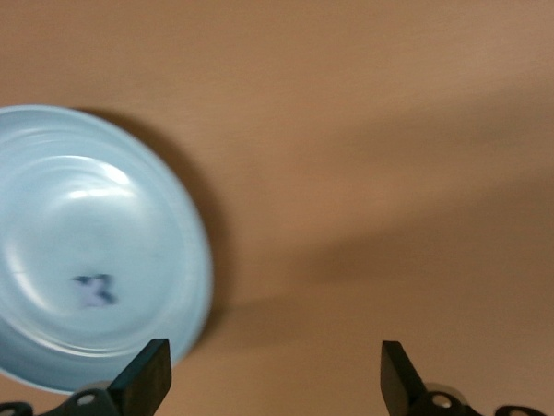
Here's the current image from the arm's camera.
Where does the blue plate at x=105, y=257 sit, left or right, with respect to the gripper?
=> left
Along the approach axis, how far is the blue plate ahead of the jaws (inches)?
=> 3.6
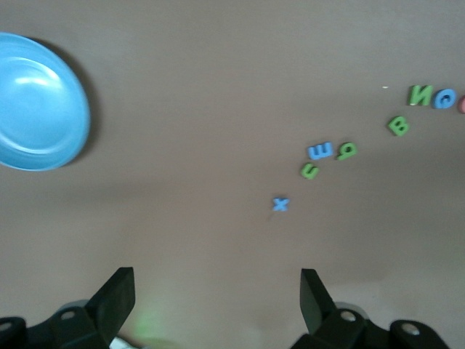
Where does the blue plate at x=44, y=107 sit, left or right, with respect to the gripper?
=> left
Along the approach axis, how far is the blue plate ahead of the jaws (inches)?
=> 11.1
